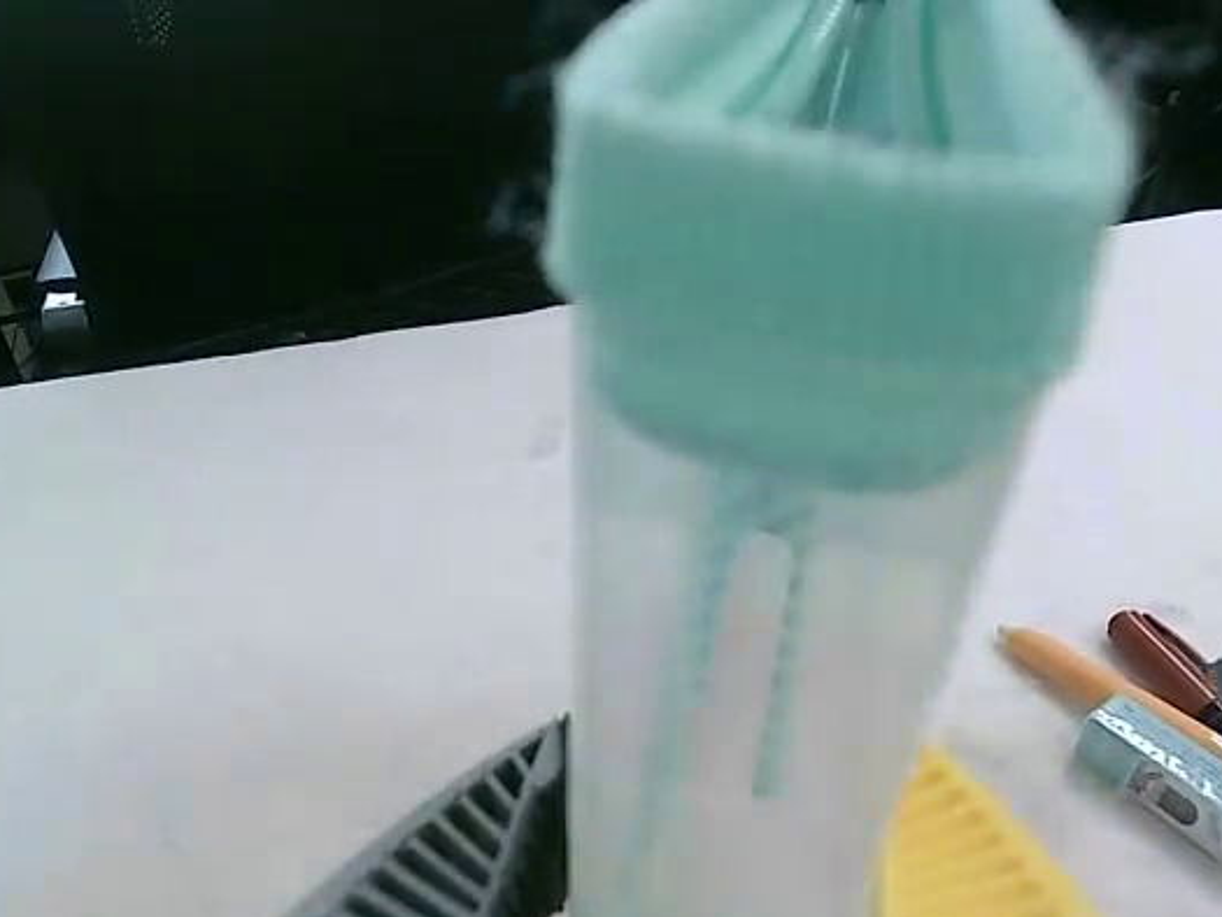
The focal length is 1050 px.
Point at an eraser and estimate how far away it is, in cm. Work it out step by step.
Location: (1130, 745)
Edge pixels: (1172, 825), (1218, 760)
Apparent size = √((1218 − 1172)² + (825 − 760)²) = 80 px
Actual size ≈ 2.1 cm
Depth = focal length × actual size ÷ apparent size = 1050 × 2.1 ÷ 80 = 27.6 cm
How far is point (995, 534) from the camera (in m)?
0.378
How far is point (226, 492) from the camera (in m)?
0.404
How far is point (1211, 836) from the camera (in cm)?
27.7
